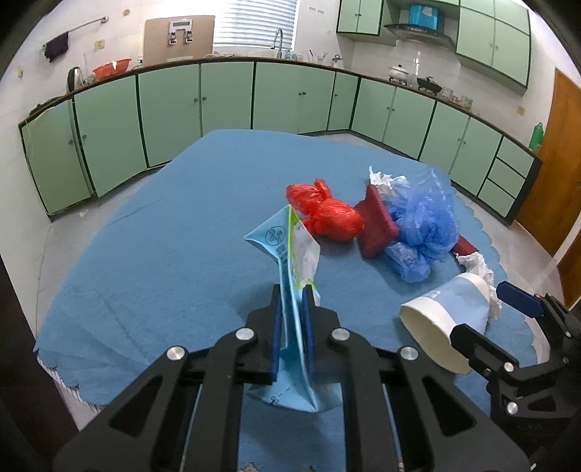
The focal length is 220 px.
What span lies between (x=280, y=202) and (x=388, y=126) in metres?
2.381

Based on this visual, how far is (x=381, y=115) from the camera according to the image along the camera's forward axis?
2.064 meters

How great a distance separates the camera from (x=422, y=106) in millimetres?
1657

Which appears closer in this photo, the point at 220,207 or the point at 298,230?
the point at 298,230

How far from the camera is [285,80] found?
1.534 meters

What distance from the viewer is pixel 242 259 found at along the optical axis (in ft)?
0.685

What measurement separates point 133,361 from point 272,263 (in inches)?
6.06

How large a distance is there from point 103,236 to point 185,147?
1.467 metres

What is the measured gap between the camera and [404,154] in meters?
2.070

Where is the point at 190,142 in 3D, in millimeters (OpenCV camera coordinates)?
(-750, -696, 1396)

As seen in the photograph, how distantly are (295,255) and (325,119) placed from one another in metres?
2.379

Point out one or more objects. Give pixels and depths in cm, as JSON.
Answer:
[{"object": "flattened carton", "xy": [290, 254], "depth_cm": 12.4}]

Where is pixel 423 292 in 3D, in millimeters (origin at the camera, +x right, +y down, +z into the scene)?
(131, 54, 193)

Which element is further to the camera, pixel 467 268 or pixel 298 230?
pixel 467 268

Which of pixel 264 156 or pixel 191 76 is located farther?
pixel 191 76

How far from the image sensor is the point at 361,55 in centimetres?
224.2

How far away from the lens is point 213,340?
0.483 feet

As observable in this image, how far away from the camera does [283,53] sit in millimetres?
1787
